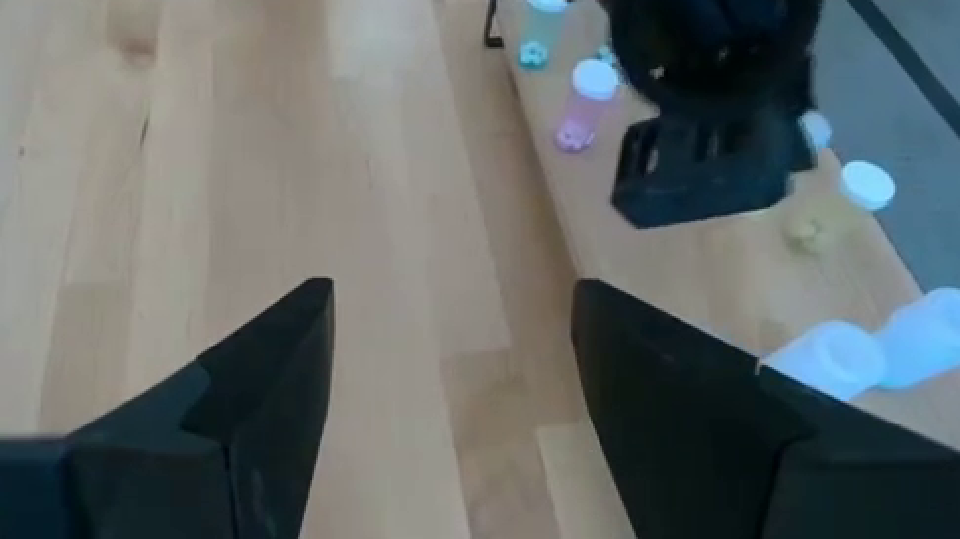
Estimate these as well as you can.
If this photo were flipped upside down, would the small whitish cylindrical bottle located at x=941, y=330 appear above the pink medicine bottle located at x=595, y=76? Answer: yes
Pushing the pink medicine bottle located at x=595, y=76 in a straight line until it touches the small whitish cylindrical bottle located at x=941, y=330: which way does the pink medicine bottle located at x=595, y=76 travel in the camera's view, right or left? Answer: right
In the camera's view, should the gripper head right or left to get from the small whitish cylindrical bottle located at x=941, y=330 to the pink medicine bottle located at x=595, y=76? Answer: left
